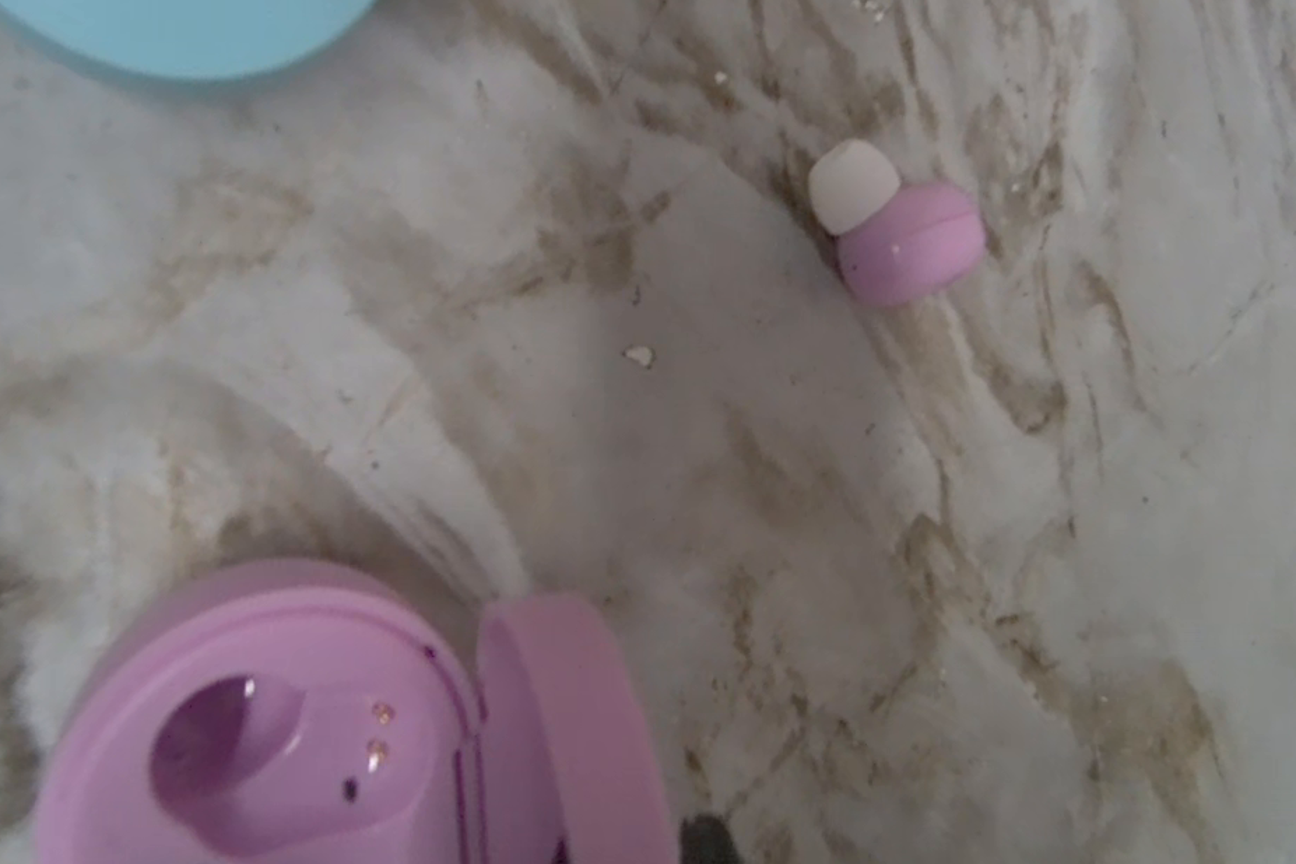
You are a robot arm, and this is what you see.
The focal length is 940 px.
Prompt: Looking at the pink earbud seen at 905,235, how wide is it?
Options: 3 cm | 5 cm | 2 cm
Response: 2 cm

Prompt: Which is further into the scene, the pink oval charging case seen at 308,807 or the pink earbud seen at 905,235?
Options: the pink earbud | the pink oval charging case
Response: the pink earbud

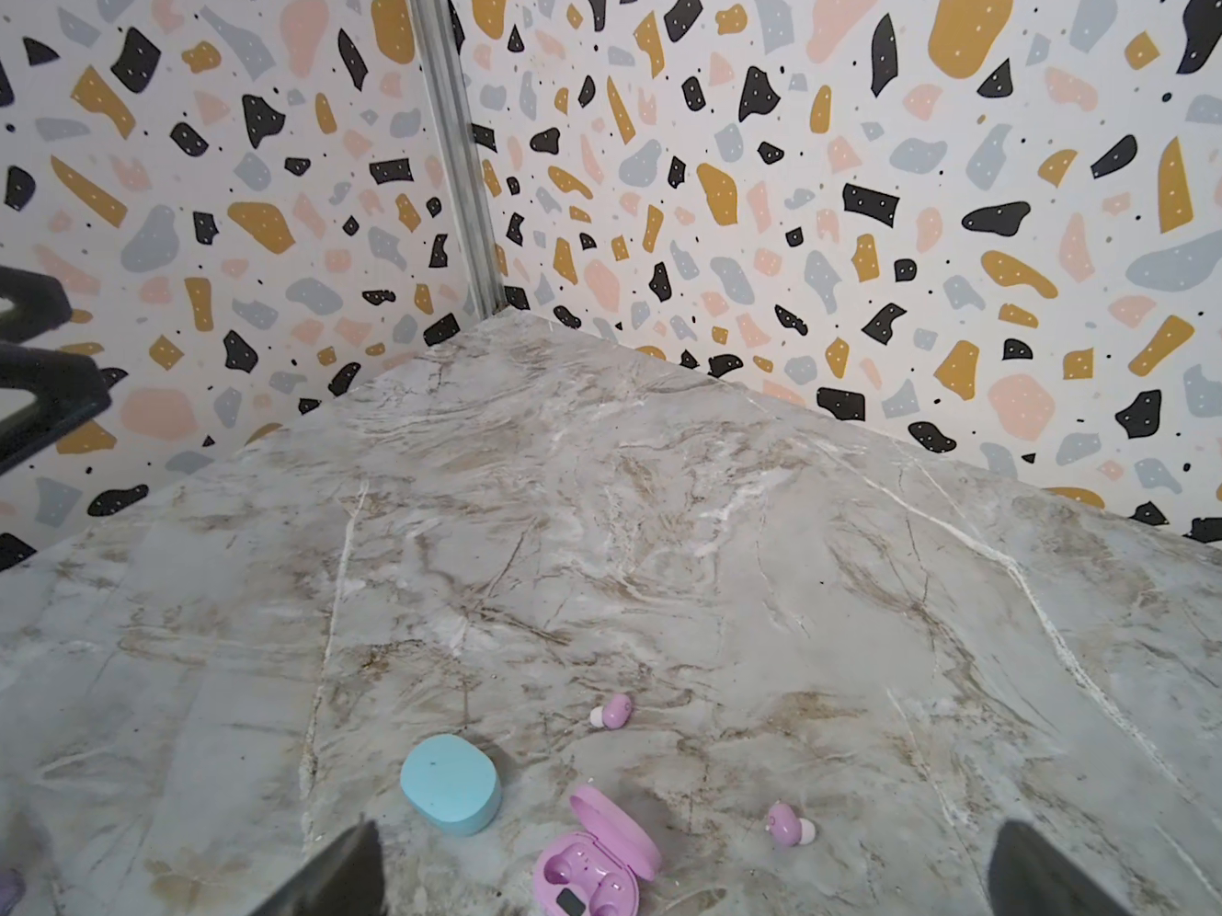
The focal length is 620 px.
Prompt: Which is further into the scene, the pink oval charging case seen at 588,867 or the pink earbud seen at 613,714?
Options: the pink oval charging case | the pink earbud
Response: the pink earbud

